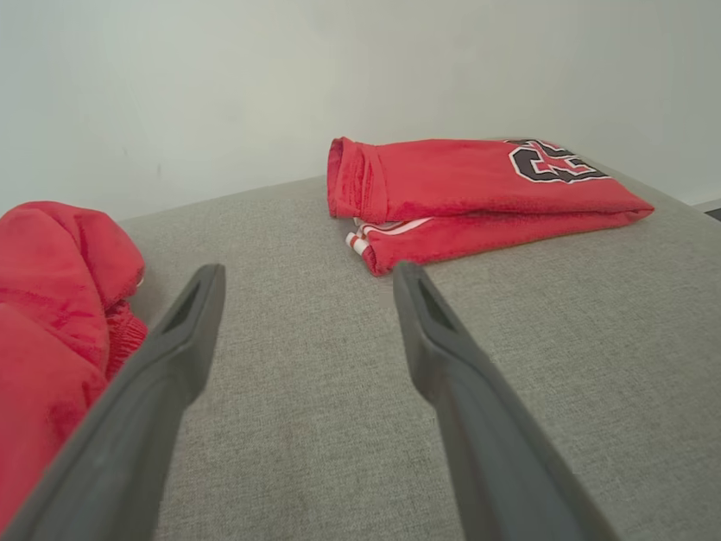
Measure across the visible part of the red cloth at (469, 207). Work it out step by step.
Physical size ≈ 22.6 cm
Edges: (329, 206), (652, 209)
Size in pixels = √((652 − 329)² + (209 − 206)²) = 323 px
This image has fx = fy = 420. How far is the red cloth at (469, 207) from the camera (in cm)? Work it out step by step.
Distance from the camera = focal length × physical size / size in pixels = 420 × 22.6 / 323 = 29.4 cm
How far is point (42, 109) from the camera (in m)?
0.54
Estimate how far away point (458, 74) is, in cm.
59.6
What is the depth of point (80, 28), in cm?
50.3
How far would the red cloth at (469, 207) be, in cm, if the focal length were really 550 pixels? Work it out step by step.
Distance from the camera = focal length × physical size / size in pixels = 550 × 22.6 / 323 = 38.5 cm
